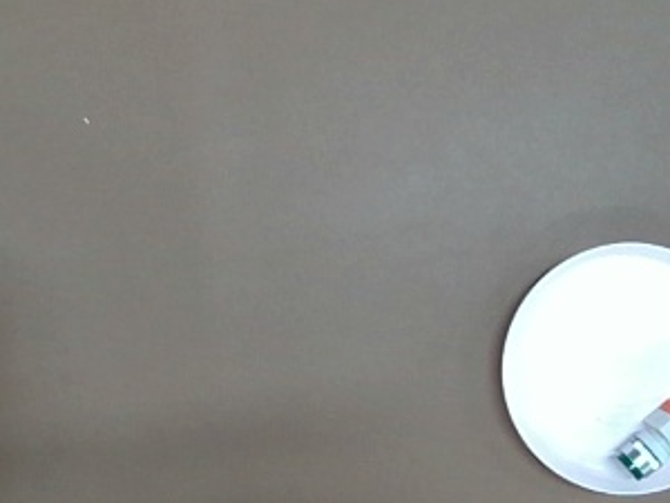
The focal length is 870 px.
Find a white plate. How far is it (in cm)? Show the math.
Pixel: (630, 325)
Edge pixels: (629, 244), (629, 492)
Span in the image = 492 - 244 = 248 px
Actual span ≈ 18.2 cm
Depth = focal length × actual span / span in the image = 870 × 18.2 / 248 = 63.8 cm
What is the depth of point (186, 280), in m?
0.656
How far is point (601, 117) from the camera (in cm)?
63.7
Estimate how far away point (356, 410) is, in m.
0.655
